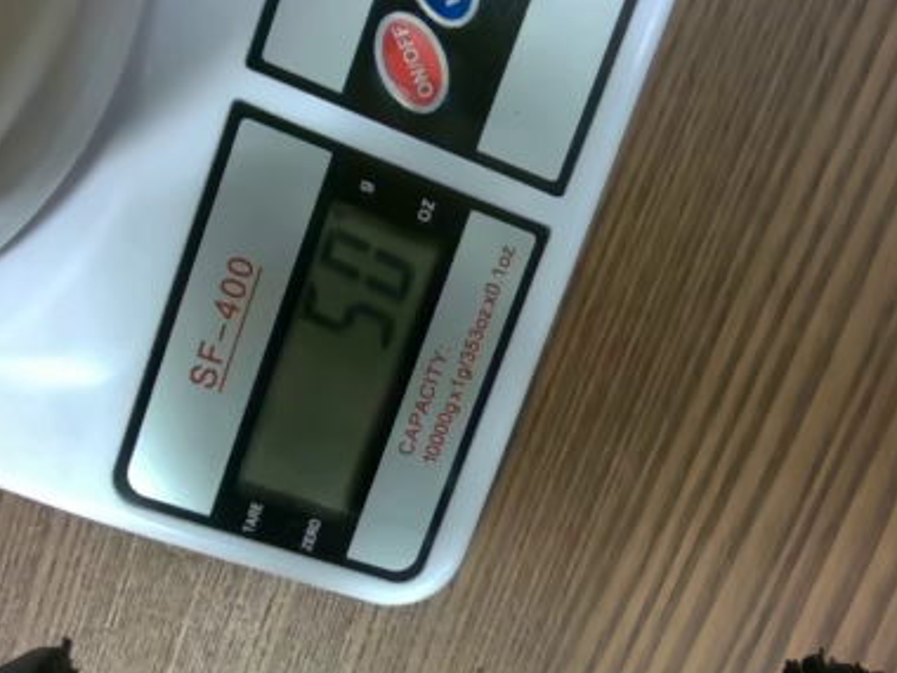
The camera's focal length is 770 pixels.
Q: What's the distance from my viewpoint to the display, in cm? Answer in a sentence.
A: The display sits about 13.0cm away.
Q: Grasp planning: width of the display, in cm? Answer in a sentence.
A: I'd estimate 2.1cm.
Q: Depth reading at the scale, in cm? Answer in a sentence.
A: Its depth is about 12.7cm.
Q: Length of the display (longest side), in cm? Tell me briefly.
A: around 5.0cm
